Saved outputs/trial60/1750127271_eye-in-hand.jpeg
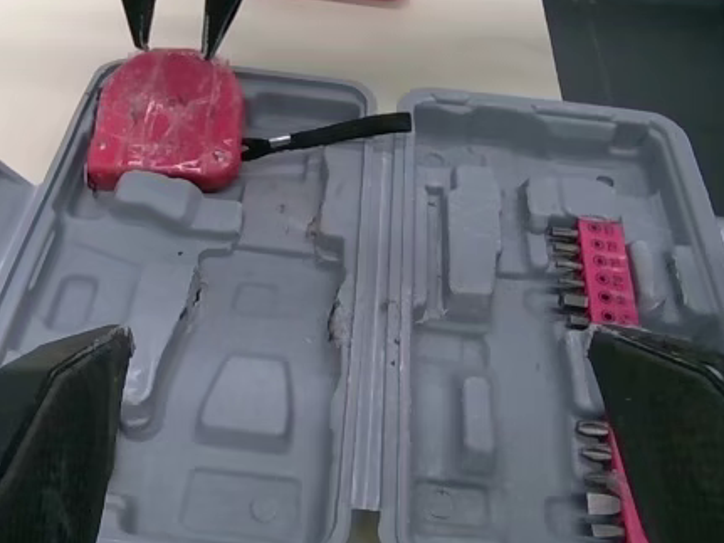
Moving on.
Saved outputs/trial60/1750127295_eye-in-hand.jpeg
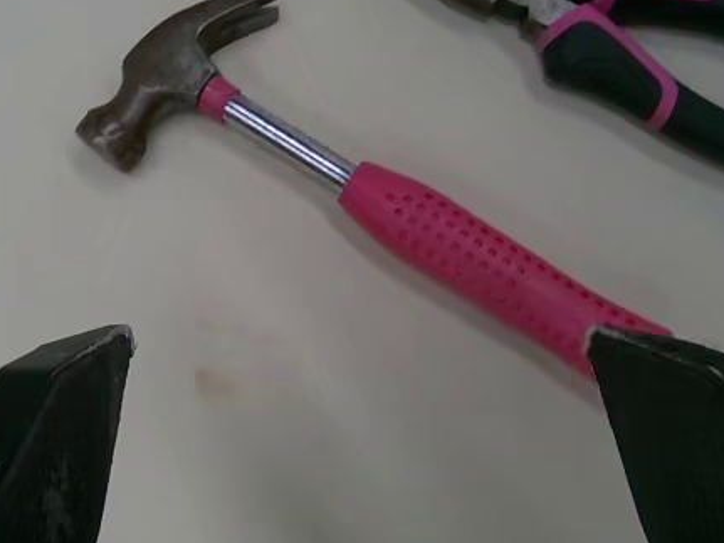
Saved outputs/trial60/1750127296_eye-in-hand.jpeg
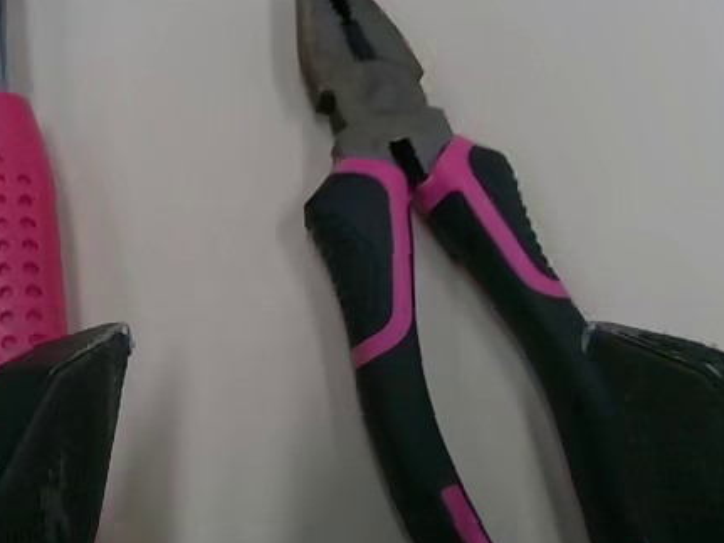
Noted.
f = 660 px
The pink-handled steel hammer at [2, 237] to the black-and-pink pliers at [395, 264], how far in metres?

They're about 0.074 m apart.

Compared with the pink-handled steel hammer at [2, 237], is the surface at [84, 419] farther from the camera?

No

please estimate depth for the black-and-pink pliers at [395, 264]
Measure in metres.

Looks like 0.131 m.

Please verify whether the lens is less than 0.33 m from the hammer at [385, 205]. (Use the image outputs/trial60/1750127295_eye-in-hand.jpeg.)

Yes

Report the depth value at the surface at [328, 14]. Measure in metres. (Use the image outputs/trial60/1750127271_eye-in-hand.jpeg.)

Looks like 0.359 m.

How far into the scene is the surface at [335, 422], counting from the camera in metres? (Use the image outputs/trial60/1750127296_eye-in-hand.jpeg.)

Close to 0.136 m.

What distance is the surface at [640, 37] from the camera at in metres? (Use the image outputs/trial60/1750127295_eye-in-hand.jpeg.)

I'd estimate 0.223 m.

